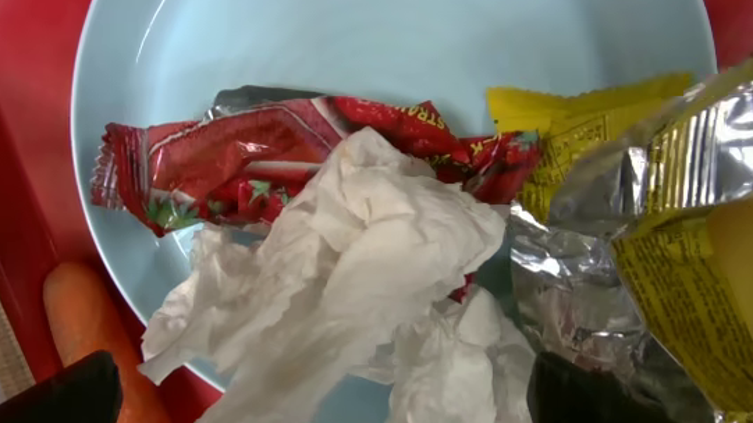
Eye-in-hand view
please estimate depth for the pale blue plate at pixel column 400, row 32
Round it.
14 centimetres.
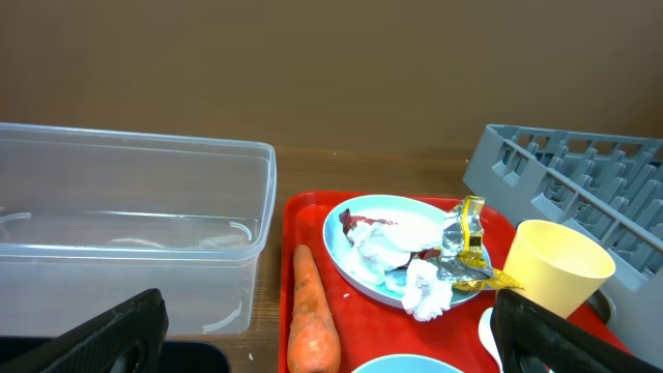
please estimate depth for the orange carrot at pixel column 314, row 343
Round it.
23 centimetres.
